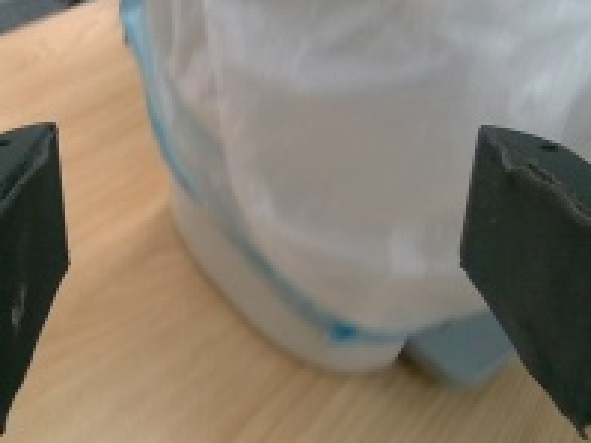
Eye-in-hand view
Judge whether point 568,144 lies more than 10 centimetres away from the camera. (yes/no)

yes

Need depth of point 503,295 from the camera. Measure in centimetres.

10 centimetres

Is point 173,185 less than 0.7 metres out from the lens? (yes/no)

yes

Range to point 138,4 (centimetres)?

28 centimetres

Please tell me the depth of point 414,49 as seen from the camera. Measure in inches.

7 inches

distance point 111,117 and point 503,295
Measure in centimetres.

39 centimetres

